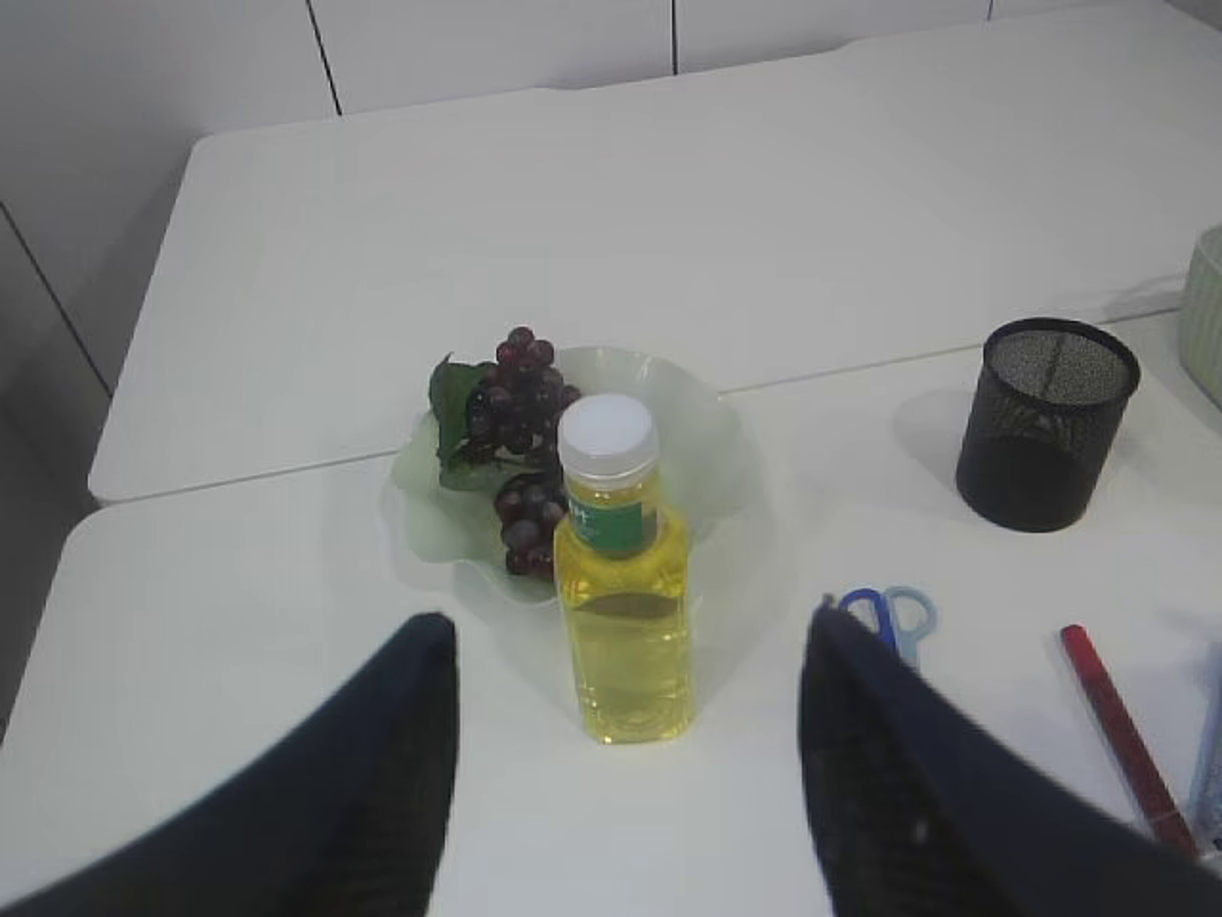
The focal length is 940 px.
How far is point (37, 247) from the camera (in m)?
1.13
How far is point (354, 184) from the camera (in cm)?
96.1
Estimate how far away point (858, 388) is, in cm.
68.2
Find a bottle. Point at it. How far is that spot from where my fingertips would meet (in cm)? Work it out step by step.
Where the fingertips would meet: at (630, 675), depth ≈ 12.0 cm
Bottle: at (621, 543), depth ≈ 39.7 cm
Ahead = object depth - fingertip depth = 39.7 - 12.0 = 27.7 cm
Right of the fingertips ≈ 0.2 cm
Down from the fingertips ≈ 1.7 cm
Distance = sqrt(ahead^2 + right^2 + down^2) = sqrt(27.7^2 + 0.2^2 + 1.7^2) = 27.8 cm
